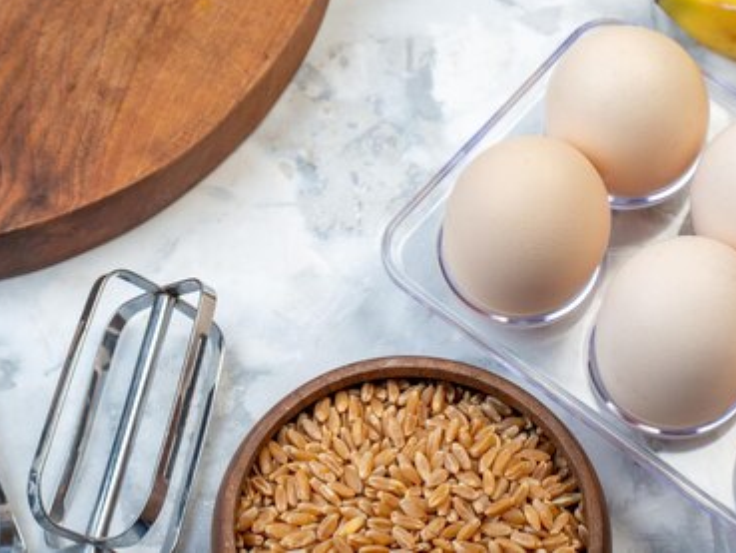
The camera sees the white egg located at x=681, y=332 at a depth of 59 cm.
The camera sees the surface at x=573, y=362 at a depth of 64 cm.
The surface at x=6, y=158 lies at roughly 67 cm from the camera.
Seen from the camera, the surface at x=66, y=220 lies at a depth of 67 cm.
